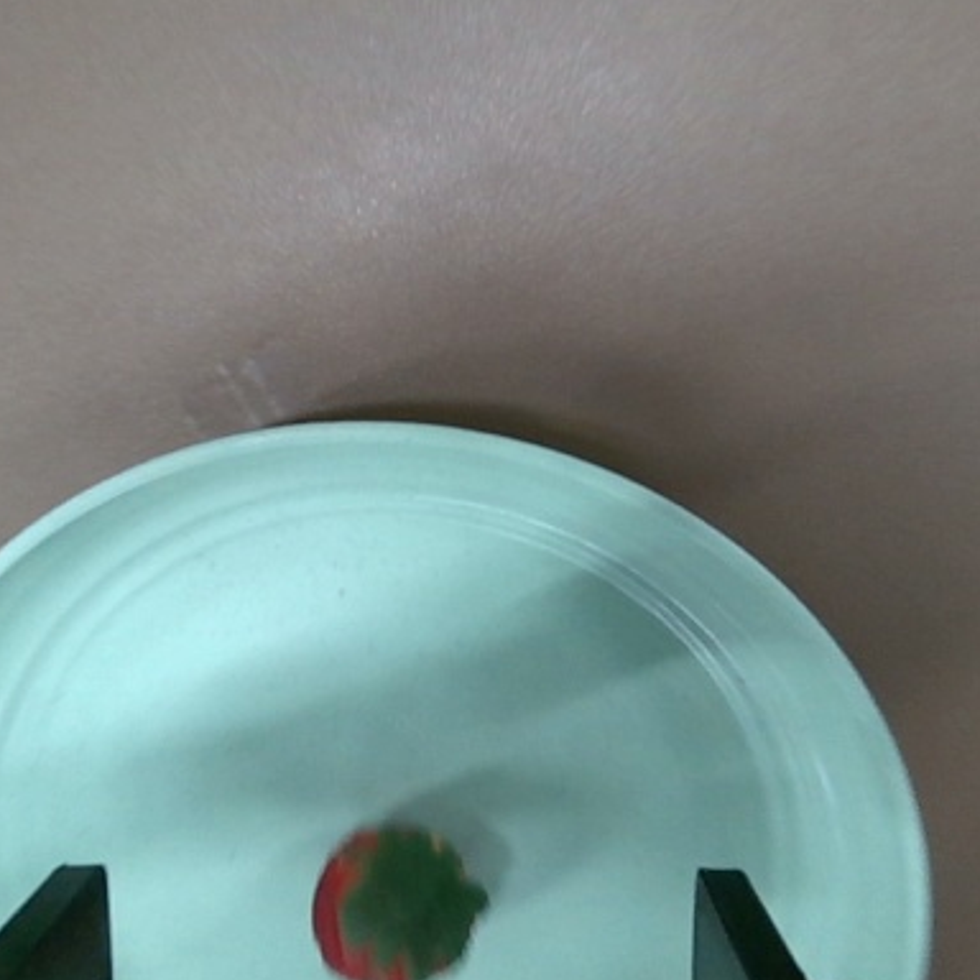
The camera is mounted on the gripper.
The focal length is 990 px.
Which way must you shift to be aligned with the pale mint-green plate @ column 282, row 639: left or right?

Left.

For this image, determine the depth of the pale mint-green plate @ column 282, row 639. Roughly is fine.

19 centimetres.

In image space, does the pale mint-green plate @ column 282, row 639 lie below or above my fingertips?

Above.

